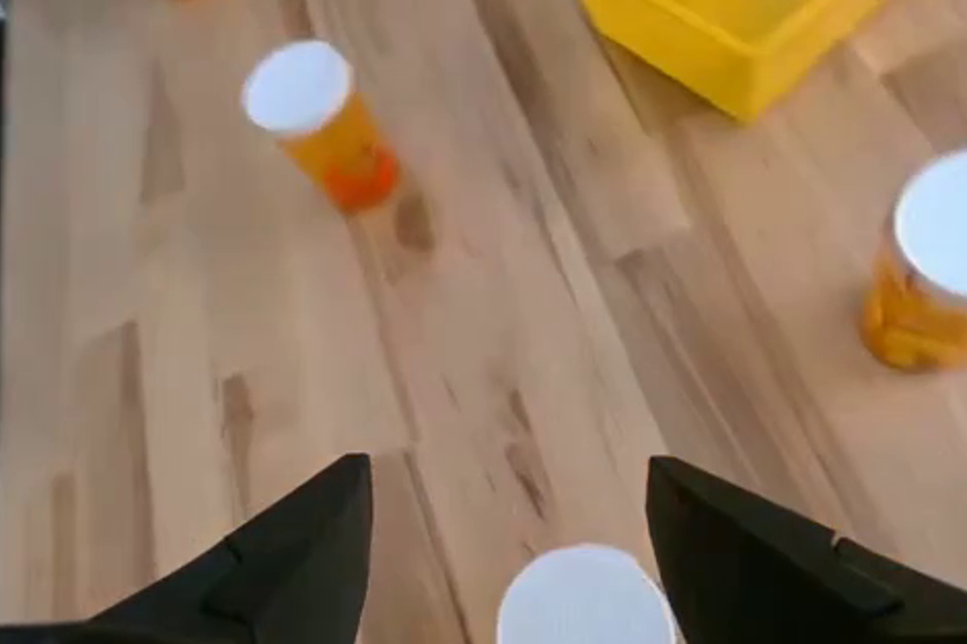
How much more must the gripper move forward for its fingers to be level with the round white cap @ (301, 79), in centimetres?
approximately 19.5 cm
Shift needed to aim at the round white cap @ (301, 79), excluding any forward motion, in centimetres?
left 7.3 cm and up 7.0 cm
